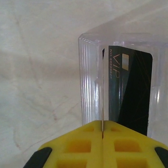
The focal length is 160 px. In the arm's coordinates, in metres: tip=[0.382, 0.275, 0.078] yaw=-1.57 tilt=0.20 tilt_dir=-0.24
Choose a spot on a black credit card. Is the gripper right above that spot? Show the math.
Black credit card: at (131, 93)
Going straight down, the gripper lands at: (99, 88)
Offset right in the picture ≈ 0.023 m
Offset up in the picture ≈ 0.009 m, ignoring height (the point only appears below the landing spot because of the viewpoint)
Picture right, in the arm's axes = (cos(yaw), sin(yaw)) = (cos(-1.57), sin(-1.57)) = (0.001, -1.000)
Picture up, in the arm's axes = (-sin(yaw), cos(yaw)) = (1.000, 0.001)
Move = offset right × picture right + offset up × picture up = 0.023 × (0.001, -1.000) + 0.009 × (1.000, 0.001) = (0.009, -0.023) m
Goal = tip + move = (0.382, 0.275) + (0.009, -0.023) = (0.391, 0.252) m
Distance to move = √(0.009² + (-0.023)²) = 0.025 m
Lined up (within 0.02 m)? 0.025 ≥ 0.02, so no
